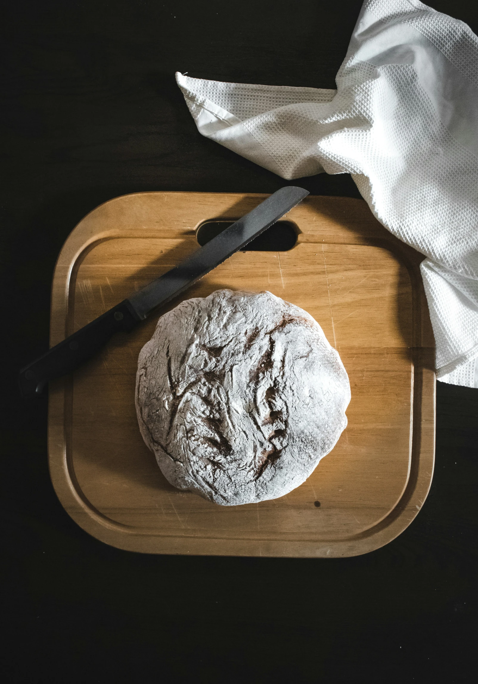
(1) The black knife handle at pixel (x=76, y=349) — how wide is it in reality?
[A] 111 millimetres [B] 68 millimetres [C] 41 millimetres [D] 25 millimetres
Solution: [D] 25 millimetres
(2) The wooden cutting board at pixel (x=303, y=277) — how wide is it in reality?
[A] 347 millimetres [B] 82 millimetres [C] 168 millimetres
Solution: [A] 347 millimetres
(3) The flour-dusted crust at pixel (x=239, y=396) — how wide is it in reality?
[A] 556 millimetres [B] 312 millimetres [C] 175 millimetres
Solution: [C] 175 millimetres
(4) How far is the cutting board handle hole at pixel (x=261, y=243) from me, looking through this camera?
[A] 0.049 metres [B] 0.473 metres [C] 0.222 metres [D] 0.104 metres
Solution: [B] 0.473 metres
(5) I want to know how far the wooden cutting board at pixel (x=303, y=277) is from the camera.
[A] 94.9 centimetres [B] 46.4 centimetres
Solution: [B] 46.4 centimetres
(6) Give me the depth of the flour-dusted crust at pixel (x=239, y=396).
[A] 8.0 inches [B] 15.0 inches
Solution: [B] 15.0 inches
